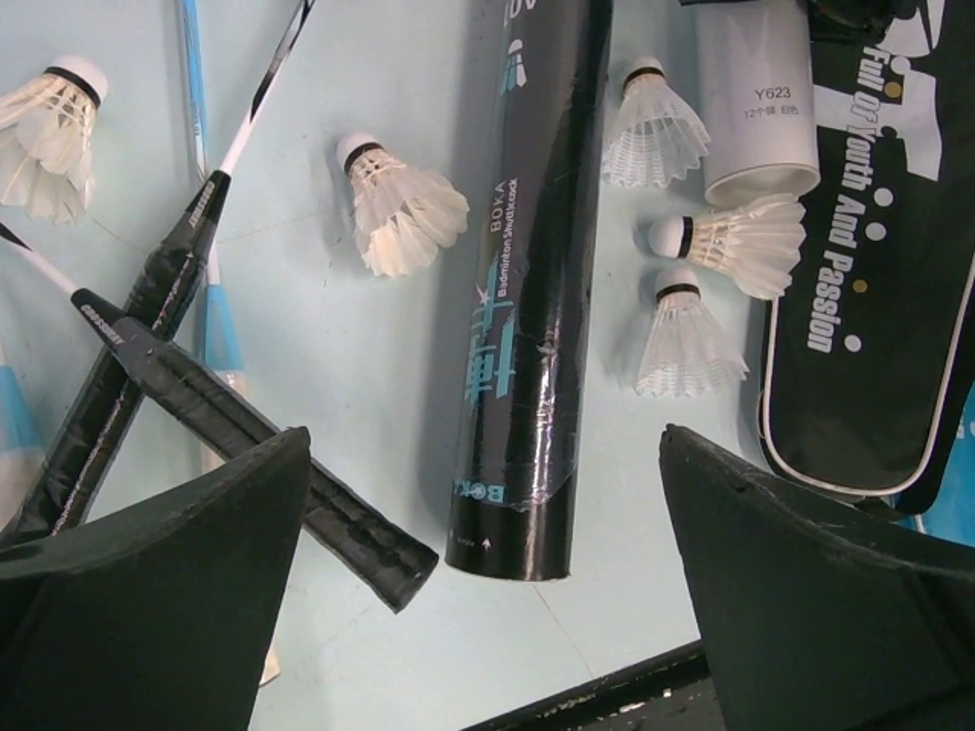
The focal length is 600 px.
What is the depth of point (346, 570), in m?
0.331
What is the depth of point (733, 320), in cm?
39.1
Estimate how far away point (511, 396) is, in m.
0.300
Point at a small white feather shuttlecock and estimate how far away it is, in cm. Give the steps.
Location: (49, 114)
Edges: (35, 217), (59, 57)
Apparent size = √((59 - 35)² + (217 - 57)²) = 162 px
Actual size ≈ 8.3 cm
Distance from the camera = focal length × actual size / apparent size = 600 × 8.3 / 162 = 30.7 cm
